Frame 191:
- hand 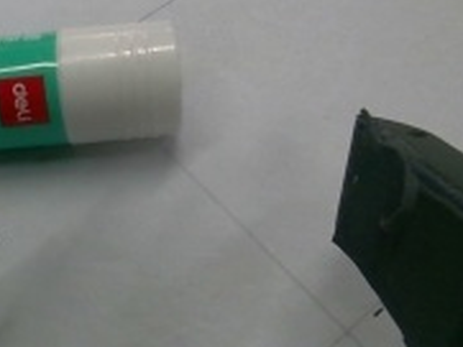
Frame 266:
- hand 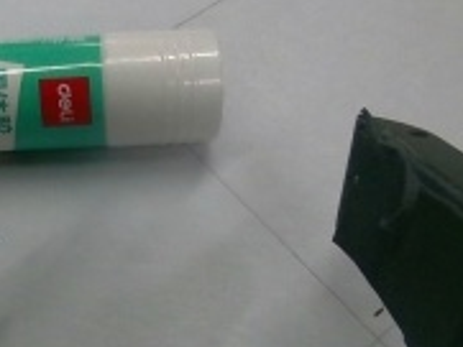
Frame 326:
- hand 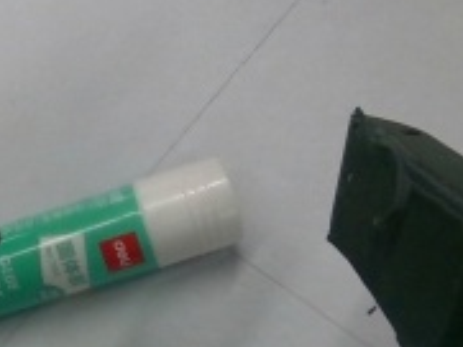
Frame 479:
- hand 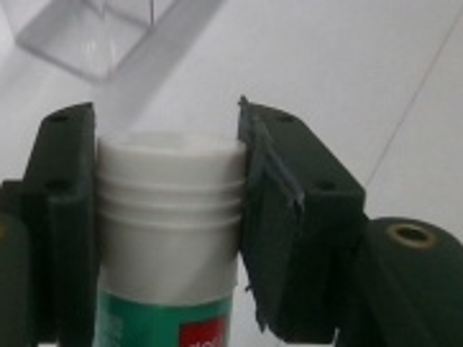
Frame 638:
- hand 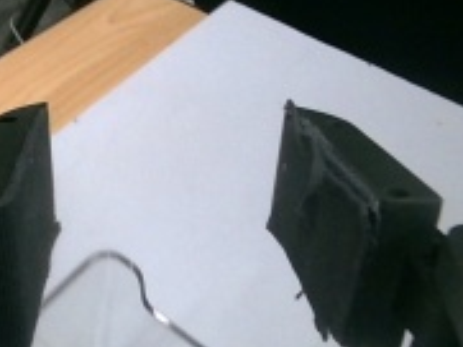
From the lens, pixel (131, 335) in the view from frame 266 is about 11.4 centimetres away.
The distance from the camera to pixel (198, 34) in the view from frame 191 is 15.4 centimetres.
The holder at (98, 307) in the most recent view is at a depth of 16.9 centimetres.
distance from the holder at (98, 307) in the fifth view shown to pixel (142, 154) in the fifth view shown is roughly 17.1 centimetres
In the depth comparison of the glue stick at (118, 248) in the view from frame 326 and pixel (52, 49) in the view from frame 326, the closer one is the glue stick at (118, 248) in the view from frame 326.
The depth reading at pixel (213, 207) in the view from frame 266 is 13.3 centimetres.
